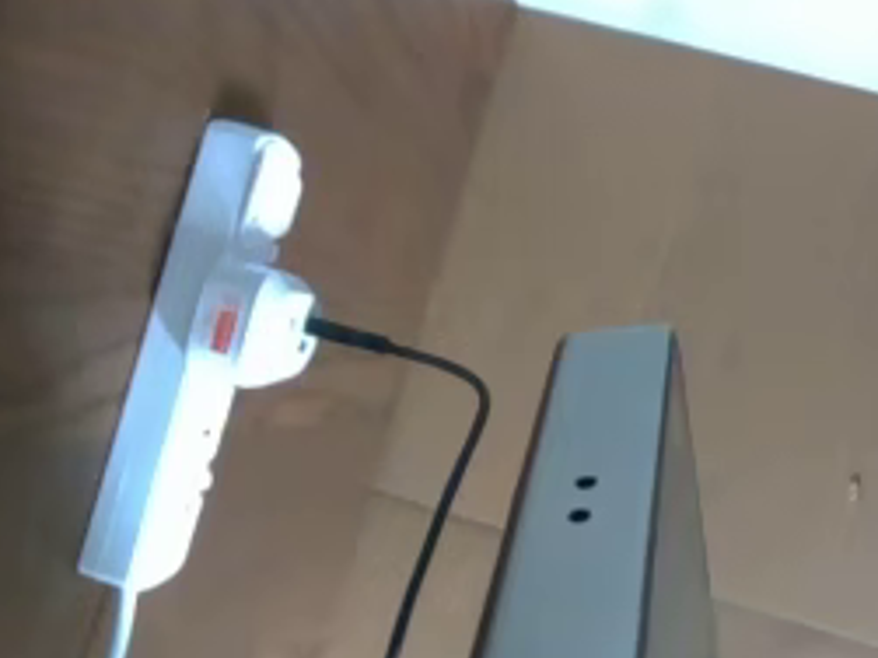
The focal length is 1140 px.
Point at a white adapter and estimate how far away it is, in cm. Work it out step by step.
Location: (225, 344)
Edges: (157, 586), (285, 143)
Apparent span = √((285 - 157)² + (586 - 143)²) = 461 px
True span ≈ 20.5 cm
Depth = focal length × true span / apparent span = 1140 × 20.5 / 461 = 50.7 cm
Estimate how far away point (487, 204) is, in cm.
91.7
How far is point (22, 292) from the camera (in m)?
0.392
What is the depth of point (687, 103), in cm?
90.3
